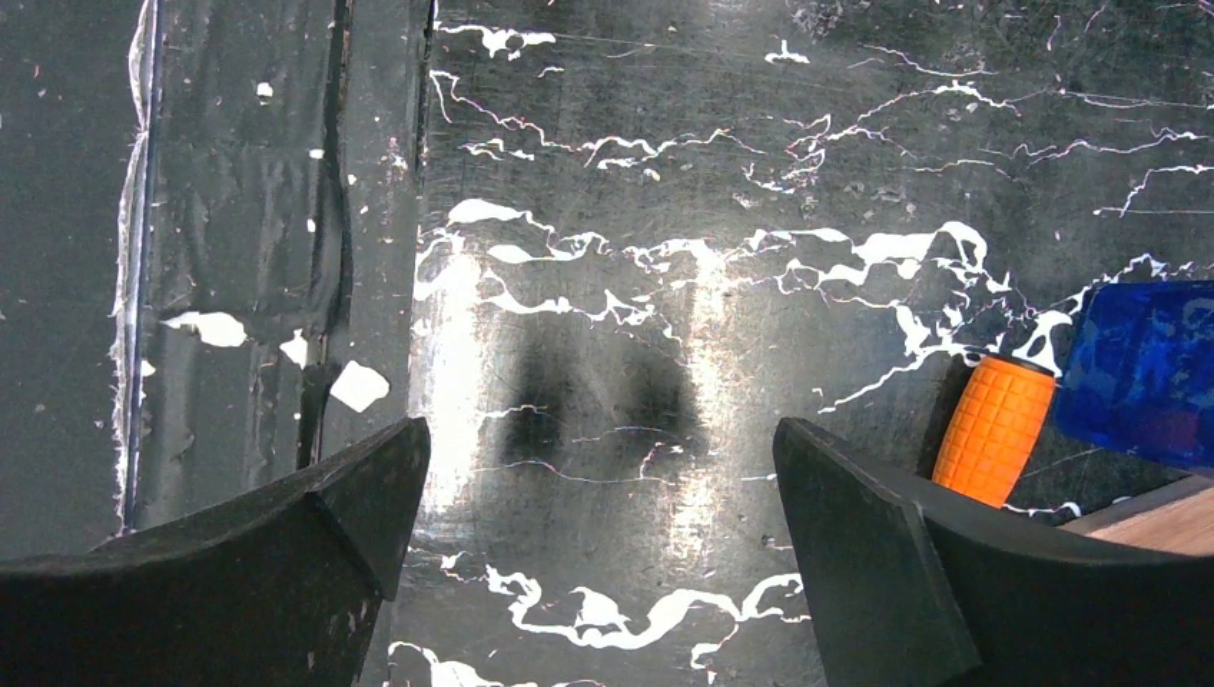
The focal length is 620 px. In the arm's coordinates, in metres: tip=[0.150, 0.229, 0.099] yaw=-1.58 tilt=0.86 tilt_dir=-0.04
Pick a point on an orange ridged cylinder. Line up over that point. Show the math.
Orange ridged cylinder: pixel (1001, 411)
Spot straight below the gripper: (592, 396)
Offset right in the picture ≈ 0.141 m
Offset up in the picture ≈ -0.004 m
Picture right, in the arm's axes = (cos(yaw), sin(yaw)) = (cos(-1.58), sin(-1.58)) = (-0.009, -1.000)
Picture up, in the arm's axes = (-sin(yaw), cos(yaw)) = (1.000, -0.009)
Move = offset right * picture right + offset up * picture up = 0.141 * (-0.009, -1.000) + (-0.004) * (1.000, -0.009) = (-0.005, -0.141) m
Goal = tip + move = (0.150, 0.229) + (-0.005, -0.141) = (0.145, 0.088) m
Length of the move = sqrt((-0.005)^2 + (-0.141)^2) = 0.141 m
Lined up before the move (within 0.02 m)? 0.141 >= 0.02, so no
